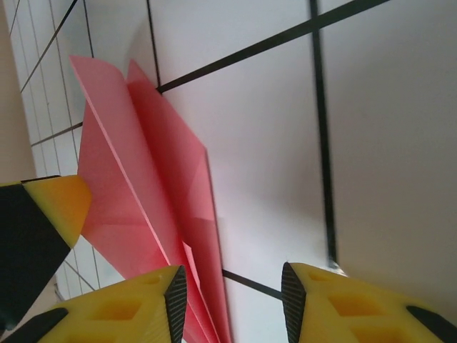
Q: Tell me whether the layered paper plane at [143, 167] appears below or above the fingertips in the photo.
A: above
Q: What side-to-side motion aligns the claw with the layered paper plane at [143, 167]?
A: left by 4.8 centimeters
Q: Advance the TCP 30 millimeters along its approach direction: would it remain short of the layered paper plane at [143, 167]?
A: yep
